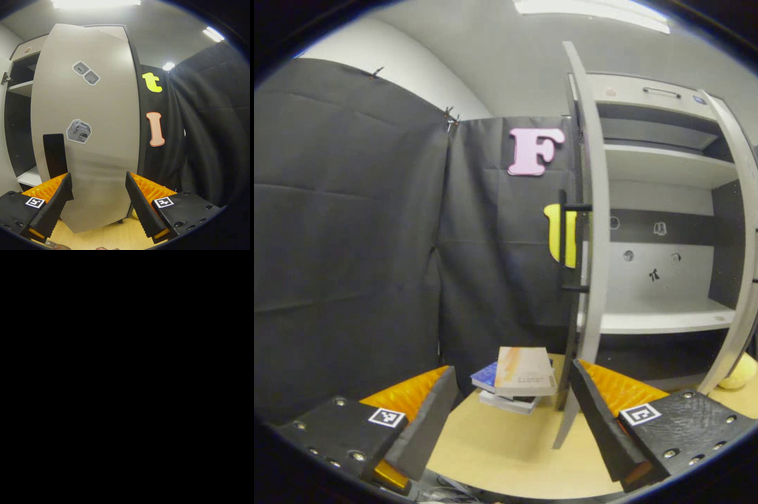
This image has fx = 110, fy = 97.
the surface at <120, 158> range from camera (cm) = 27.3
sensor-to-surface at <125, 141> distance (cm) = 27.5
depth at the surface at <106, 72> (cm) = 25.8
the surface at <92, 187> depth from viewpoint (cm) = 25.3
dist the surface at <95, 136> to the surface at <106, 72> (cm) = 18.8
the surface at <98, 79> depth (cm) = 25.0
